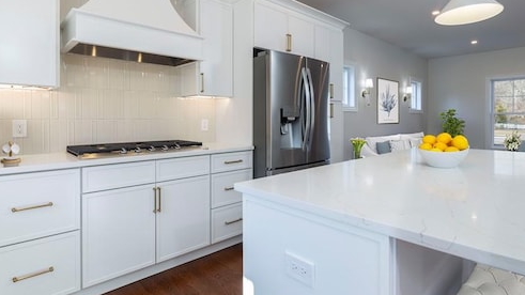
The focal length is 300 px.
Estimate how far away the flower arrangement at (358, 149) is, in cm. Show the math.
Opposite edges: (358, 137), (358, 158)
Physical span: about 31.8 cm
Span in the image = 158 - 137 = 21 px
Depth = focal length * physical span / span in the image = 300 * 31.8 / 21 = 454.3 cm
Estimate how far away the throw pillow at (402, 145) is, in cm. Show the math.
Opposite edges: (391, 147), (412, 144)
Physical span: about 33.0 cm
Span in the image = sqrt((412 - 391)^2 + (147 - 144)^2) = 21 px
Depth = focal length * physical span / span in the image = 300 * 33.0 / 21 = 471.4 cm
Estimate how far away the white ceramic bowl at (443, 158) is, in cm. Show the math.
Opposite edges: (418, 152), (468, 152)
Physical span: about 27.0 cm
Span in the image = 468 - 418 = 50 px
Depth = focal length * physical span / span in the image = 300 * 27.0 / 50 = 162.0 cm
